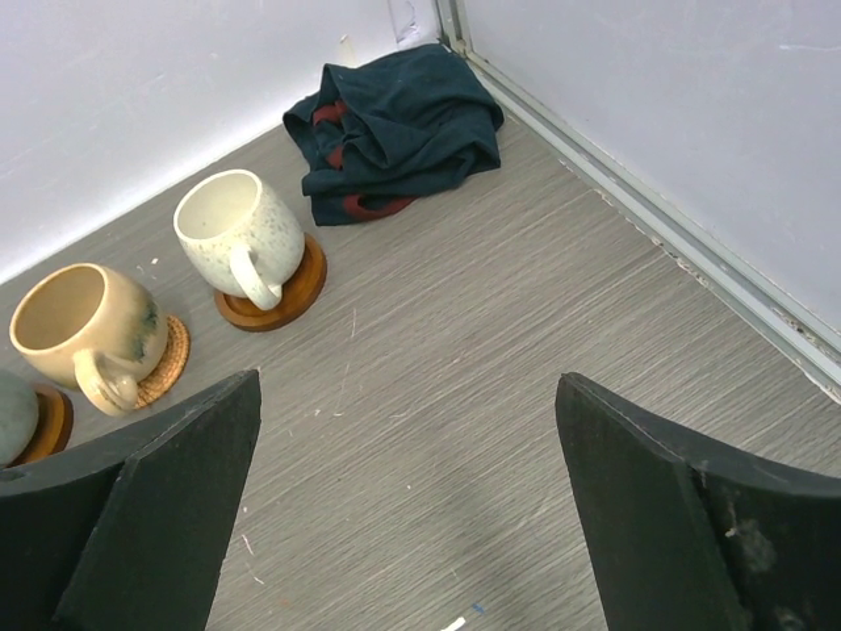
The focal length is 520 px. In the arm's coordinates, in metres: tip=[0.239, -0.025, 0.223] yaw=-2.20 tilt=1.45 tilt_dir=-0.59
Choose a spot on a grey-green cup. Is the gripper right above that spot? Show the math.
Grey-green cup: pixel (19, 400)
Going straight down, the gripper lands at: (501, 528)
Error right in the image: about -0.384 m
Error up in the image: about 0.109 m
Image right, in the arm's axes = (cos(yaw), sin(yaw)) = (cos(-2.20), sin(-2.20)) = (-0.589, -0.808)
Image up, in the arm's axes = (-sin(yaw), cos(yaw)) = (0.808, -0.589)
Move = error right * image right + error up * image up = -0.384 * (-0.589, -0.808) + 0.109 * (0.808, -0.589) = (0.314, 0.246) m
Goal = tip + move = (0.239, -0.025) + (0.314, 0.246) = (0.553, 0.221) m
Length of the move = sqrt(0.314^2 + 0.246^2) = 0.399 m
Lined up (within 0.02 m)? 0.399 >= 0.02, so no
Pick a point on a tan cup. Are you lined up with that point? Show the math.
Tan cup: pixel (88, 327)
Going straight down, the gripper lands at: (501, 528)
Error right in the image: about -0.279 m
Error up in the image: about 0.133 m
Image right, in the arm's axes = (cos(yaw), sin(yaw)) = (cos(-2.20), sin(-2.20)) = (-0.589, -0.808)
Image up, in the arm's axes = (-sin(yaw), cos(yaw)) = (0.808, -0.589)
Move = error right * image right + error up * image up = -0.279 * (-0.589, -0.808) + 0.133 * (0.808, -0.589) = (0.272, 0.147) m
Goal = tip + move = (0.239, -0.025) + (0.272, 0.147) = (0.511, 0.122) m
Length of the move = sqrt(0.272^2 + 0.147^2) = 0.309 m
Lined up (within 0.02 m)? 0.309 >= 0.02, so no
